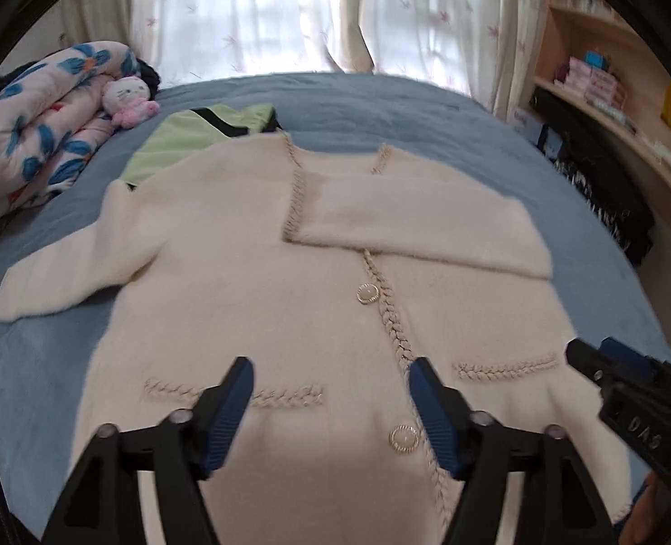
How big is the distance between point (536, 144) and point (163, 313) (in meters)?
1.47

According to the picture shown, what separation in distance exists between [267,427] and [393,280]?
0.18 m

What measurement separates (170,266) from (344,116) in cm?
53.5

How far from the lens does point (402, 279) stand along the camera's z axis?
0.928ft

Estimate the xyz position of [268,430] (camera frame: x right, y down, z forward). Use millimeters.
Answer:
(-48, 112, 172)

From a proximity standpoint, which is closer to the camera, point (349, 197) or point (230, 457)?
point (230, 457)

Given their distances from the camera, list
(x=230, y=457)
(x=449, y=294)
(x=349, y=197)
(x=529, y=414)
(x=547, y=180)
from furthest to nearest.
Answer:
(x=547, y=180), (x=349, y=197), (x=449, y=294), (x=529, y=414), (x=230, y=457)

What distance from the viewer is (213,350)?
213 millimetres

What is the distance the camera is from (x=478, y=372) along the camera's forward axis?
0.701 feet

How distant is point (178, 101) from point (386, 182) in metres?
0.85

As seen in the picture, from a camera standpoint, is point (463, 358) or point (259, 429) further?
point (463, 358)

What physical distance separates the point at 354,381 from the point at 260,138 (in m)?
0.40

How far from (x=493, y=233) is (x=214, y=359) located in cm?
37.7

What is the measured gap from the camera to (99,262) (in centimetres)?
25.6

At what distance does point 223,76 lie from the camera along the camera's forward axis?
96.8cm

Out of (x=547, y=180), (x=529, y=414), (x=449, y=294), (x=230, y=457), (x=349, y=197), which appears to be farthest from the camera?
(x=547, y=180)

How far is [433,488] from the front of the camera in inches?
5.51

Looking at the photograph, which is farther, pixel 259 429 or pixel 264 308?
pixel 264 308

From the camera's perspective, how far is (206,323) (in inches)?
9.07

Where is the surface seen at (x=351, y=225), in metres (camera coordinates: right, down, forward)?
(0.020, -0.056, 0.332)

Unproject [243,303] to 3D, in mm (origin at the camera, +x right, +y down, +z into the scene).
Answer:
(-86, 28, 248)

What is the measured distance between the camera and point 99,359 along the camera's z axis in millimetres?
187

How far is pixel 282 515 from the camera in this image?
0.13 m
